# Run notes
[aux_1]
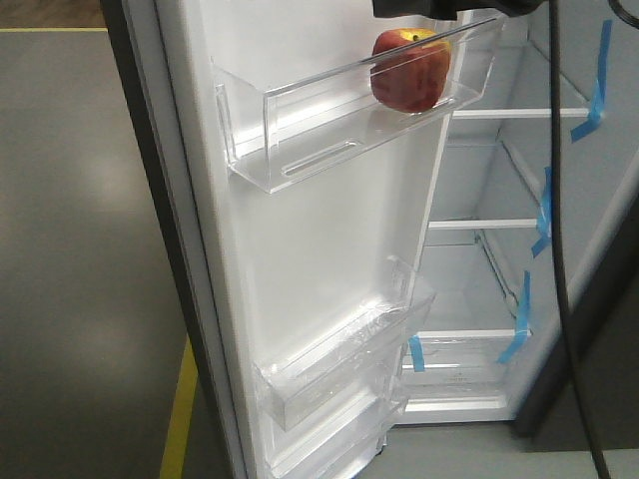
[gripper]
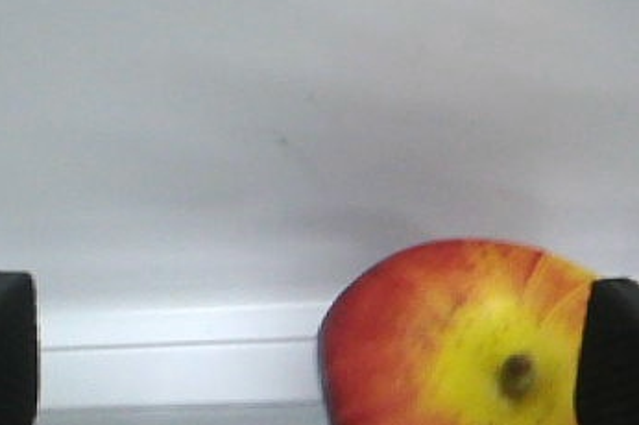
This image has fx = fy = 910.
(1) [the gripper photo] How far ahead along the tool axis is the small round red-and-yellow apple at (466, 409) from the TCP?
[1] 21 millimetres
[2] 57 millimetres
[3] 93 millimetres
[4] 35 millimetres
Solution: [4]
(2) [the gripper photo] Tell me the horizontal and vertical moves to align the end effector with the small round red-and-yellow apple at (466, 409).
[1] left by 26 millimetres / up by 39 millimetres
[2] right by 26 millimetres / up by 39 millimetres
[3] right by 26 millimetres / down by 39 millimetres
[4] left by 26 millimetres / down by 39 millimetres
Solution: [3]
